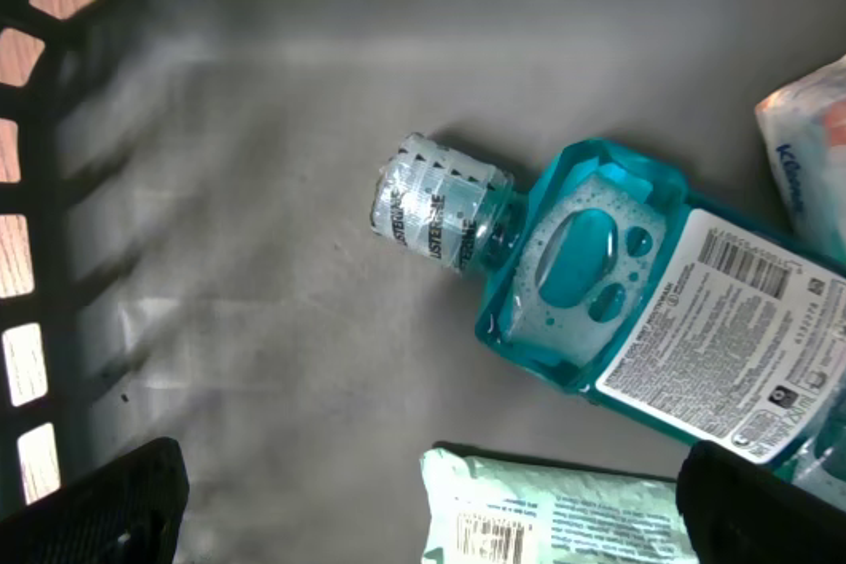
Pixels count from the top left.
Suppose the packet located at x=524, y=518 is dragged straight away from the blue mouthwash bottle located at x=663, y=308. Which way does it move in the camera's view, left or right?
Left.
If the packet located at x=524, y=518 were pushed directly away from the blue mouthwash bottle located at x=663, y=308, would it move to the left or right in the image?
Left.
